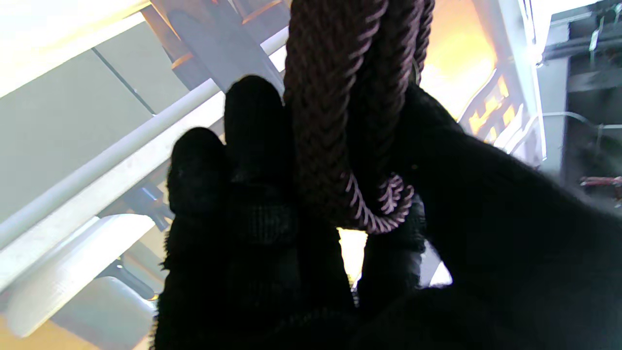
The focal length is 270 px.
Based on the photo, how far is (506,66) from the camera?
0.83m

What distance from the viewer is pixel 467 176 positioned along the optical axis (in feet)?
0.20

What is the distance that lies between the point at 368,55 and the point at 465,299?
2.53 inches

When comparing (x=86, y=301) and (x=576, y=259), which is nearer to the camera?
(x=576, y=259)

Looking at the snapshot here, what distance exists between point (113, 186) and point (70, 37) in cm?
15.5

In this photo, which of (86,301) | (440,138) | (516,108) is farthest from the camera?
(516,108)

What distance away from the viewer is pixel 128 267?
295mm

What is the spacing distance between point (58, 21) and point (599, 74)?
4599mm

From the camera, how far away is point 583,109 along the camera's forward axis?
2.95 meters

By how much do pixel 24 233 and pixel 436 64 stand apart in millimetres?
749

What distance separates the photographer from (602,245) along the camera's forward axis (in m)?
0.04

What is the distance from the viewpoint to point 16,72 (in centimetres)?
24.1

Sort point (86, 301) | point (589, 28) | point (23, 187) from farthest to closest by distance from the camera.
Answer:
point (589, 28)
point (86, 301)
point (23, 187)

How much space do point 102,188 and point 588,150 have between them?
13.485 ft

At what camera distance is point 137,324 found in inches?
11.92

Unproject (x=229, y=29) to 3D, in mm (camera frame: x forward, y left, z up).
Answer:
(347, 107, 191)

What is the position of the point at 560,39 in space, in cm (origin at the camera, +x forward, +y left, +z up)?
(333.7, -320.4, 174.5)

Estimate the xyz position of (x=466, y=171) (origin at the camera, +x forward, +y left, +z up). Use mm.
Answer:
(60, -35, 1)

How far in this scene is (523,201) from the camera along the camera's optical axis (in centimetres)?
5.2

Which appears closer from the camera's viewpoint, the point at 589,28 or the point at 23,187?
the point at 23,187

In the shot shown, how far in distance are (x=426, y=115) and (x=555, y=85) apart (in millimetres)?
4405

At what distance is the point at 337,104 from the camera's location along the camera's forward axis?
7.6 cm
